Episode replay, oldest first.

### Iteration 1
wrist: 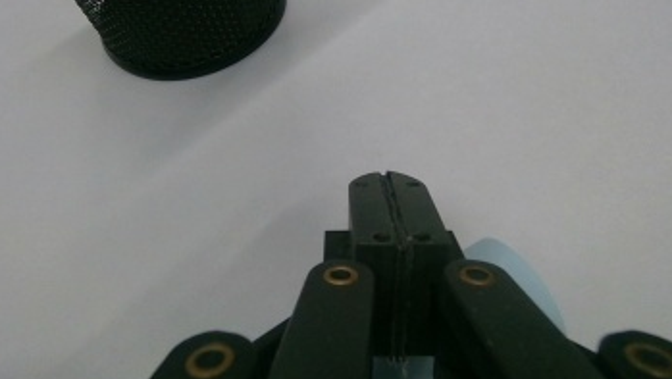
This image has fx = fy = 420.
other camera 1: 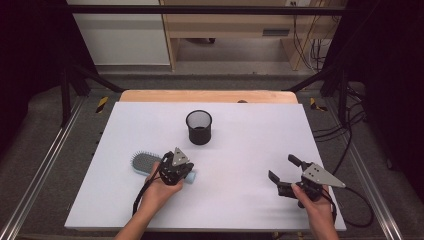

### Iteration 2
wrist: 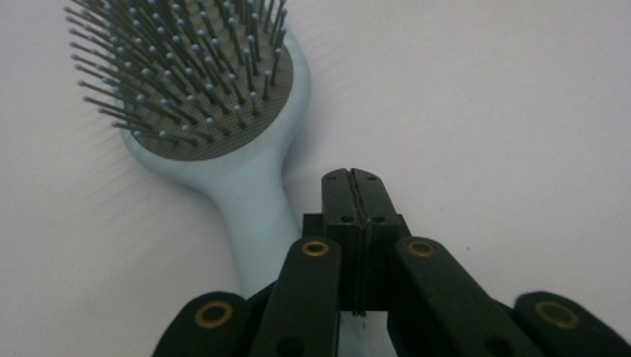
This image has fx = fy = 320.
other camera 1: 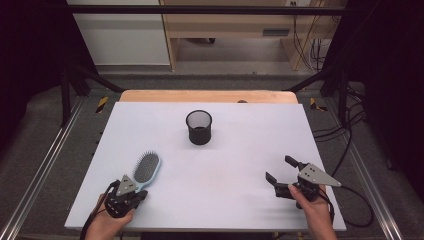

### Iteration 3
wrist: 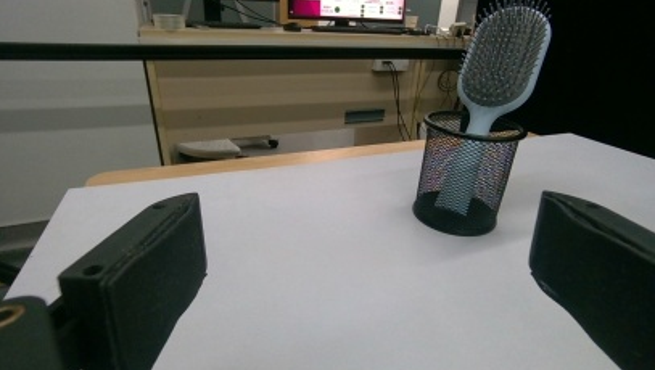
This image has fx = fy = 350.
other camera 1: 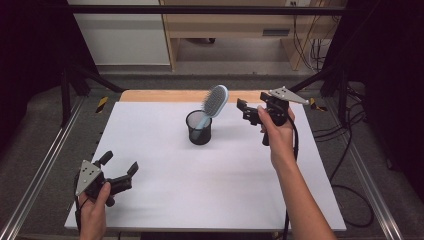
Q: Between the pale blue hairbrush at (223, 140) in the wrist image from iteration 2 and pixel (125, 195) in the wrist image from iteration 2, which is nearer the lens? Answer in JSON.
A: {"result": "pale blue hairbrush at (223, 140) in the wrist image from iteration 2"}
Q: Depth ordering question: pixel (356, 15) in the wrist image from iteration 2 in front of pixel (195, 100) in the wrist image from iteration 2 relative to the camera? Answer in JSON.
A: {"result": false}
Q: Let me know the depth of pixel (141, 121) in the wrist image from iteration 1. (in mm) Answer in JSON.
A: {"result_mm": 157}
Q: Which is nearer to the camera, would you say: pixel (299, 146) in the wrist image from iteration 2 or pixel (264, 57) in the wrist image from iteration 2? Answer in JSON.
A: {"result": "pixel (264, 57) in the wrist image from iteration 2"}
